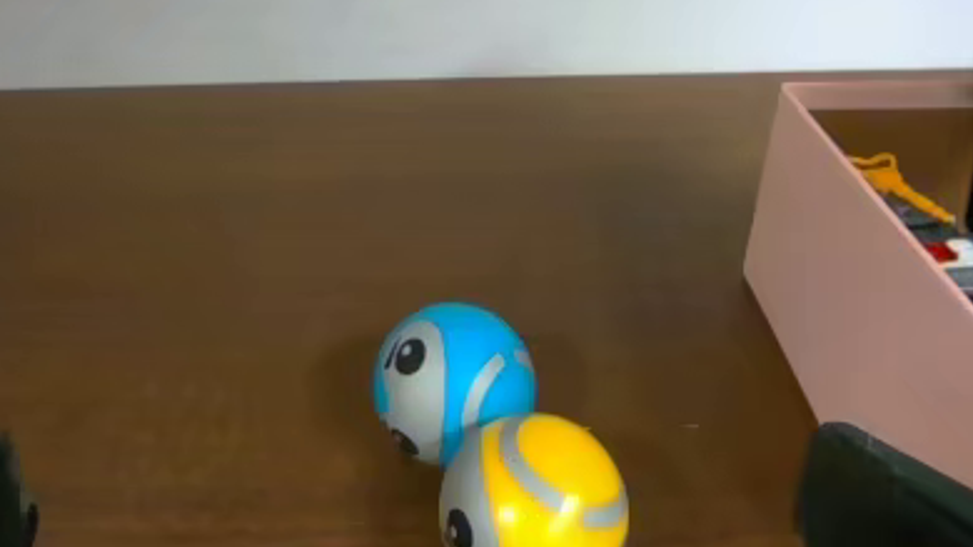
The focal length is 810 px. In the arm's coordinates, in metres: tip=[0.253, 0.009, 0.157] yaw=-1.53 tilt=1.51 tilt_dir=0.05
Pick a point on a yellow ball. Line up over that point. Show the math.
Yellow ball: at (532, 485)
Spot straight below the gripper: below the picture
Offset right in the picture ≈ 0.028 m
Offset up in the picture ≈ 0.094 m
Picture right, in the arm's axes = (cos(yaw), sin(yaw)) = (cos(-1.53), sin(-1.53)) = (0.041, -0.999)
Picture up, in the arm's axes = (-sin(yaw), cos(yaw)) = (0.999, 0.041)
Move = offset right * picture right + offset up * picture up = 0.028 * (0.041, -0.999) + 0.094 * (0.999, 0.041) = (0.095, -0.024) m
New position = tip + move = (0.253, 0.009) + (0.095, -0.024) = (0.348, -0.015) m
Length of the move = sqrt(0.095^2 + (-0.024)^2) = 0.098 m
Lined up to begin with (within 0.02 m)? 0.098 >= 0.02, so no
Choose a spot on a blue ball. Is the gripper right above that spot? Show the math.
Blue ball: at (455, 373)
Spot straight below the gripper: below the picture
Offset right in the picture ≈ 0.007 m
Offset up in the picture ≈ 0.143 m
Picture right, in the arm's axes = (cos(yaw), sin(yaw)) = (cos(-1.53), sin(-1.53)) = (0.041, -0.999)
Picture up, in the arm's axes = (-sin(yaw), cos(yaw)) = (0.999, 0.041)
Move = offset right * picture right + offset up * picture up = 0.007 * (0.041, -0.999) + 0.143 * (0.999, 0.041) = (0.143, -0.001) m
New position = tip + move = (0.253, 0.009) + (0.143, -0.001) = (0.396, 0.008) m
Length of the move = sqrt(0.143^2 + (-0.001)^2) = 0.143 m
Lined up (within 0.02 m)? 0.143 >= 0.02, so no
